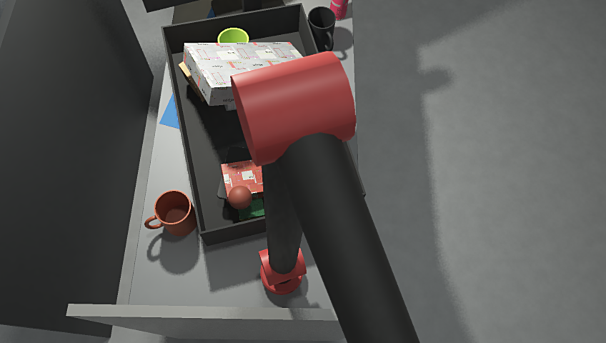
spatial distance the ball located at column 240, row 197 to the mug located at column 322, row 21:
0.64 m
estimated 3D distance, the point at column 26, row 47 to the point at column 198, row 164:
0.48 m
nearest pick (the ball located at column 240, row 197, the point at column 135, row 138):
The ball located at column 240, row 197
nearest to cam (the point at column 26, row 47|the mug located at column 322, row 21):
The point at column 26, row 47
